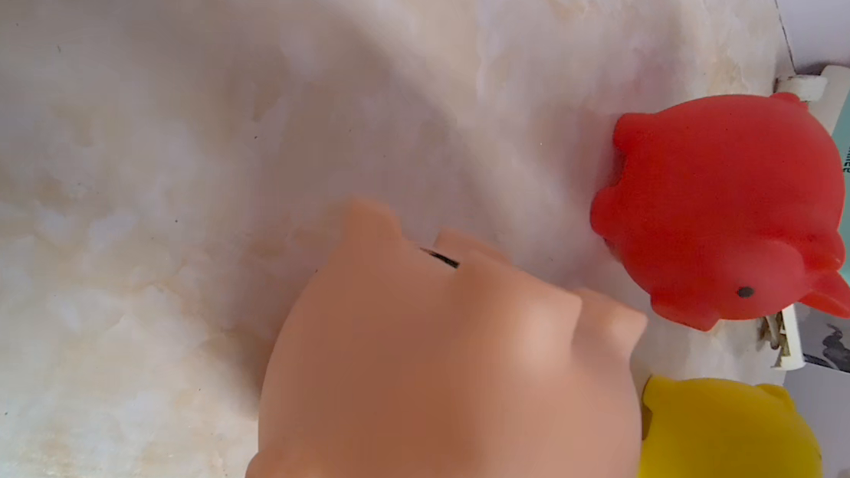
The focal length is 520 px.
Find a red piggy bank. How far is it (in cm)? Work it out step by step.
Location: (717, 215)
Opposite edges: (707, 97), (728, 319)
Apparent size = √((728 - 707)² + (319 - 97)²) = 223 px
True size ≈ 10.9 cm
Depth = focal length · true size / apparent size = 520 · 10.9 / 223 = 25.4 cm
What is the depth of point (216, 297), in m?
0.165
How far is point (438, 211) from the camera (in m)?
0.224
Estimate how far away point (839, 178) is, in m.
0.249
